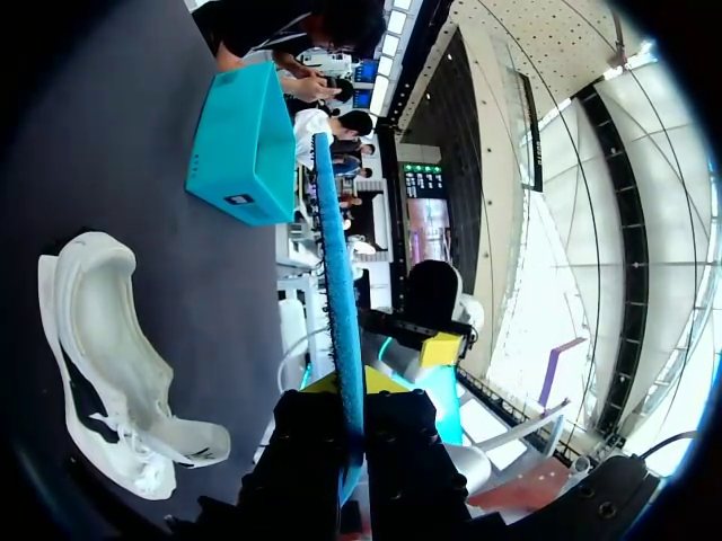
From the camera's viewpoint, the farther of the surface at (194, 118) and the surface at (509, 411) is the surface at (509, 411).
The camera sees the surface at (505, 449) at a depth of 2.01 m.
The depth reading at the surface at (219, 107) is 0.32 m.
